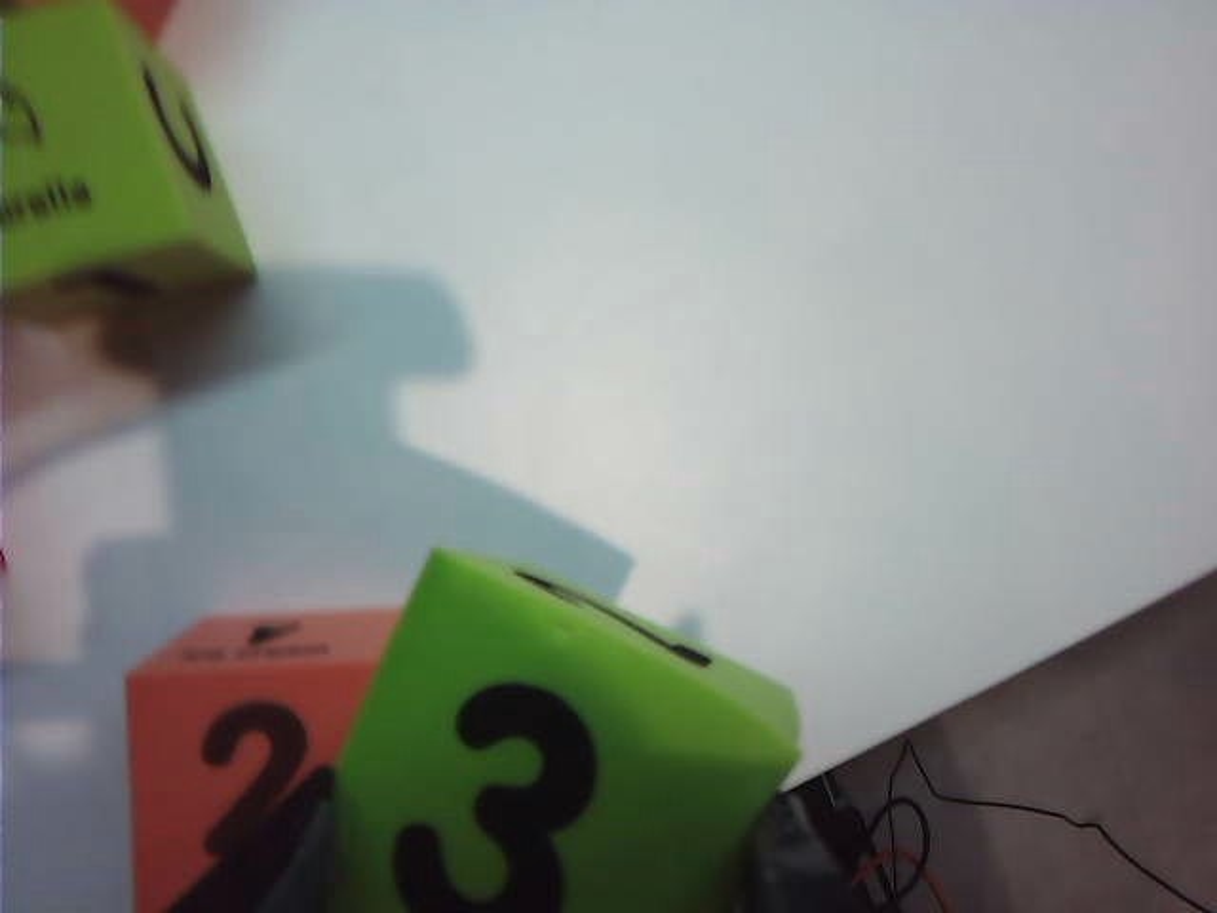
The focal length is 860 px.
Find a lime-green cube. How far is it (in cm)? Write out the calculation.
Location: (552, 756)
Opposite edges: (362, 708), (736, 873)
Size in the image = √((736 − 362)² + (873 − 708)²) = 409 px
Physical size ≈ 4.5 cm
Depth = focal length × physical size ÷ size in the image = 860 × 4.5 ÷ 409 = 9.5 cm
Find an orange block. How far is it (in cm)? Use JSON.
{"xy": [248, 702], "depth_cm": 17.4}
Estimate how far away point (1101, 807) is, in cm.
109.8
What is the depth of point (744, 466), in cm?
24.1
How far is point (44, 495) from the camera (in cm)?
21.4
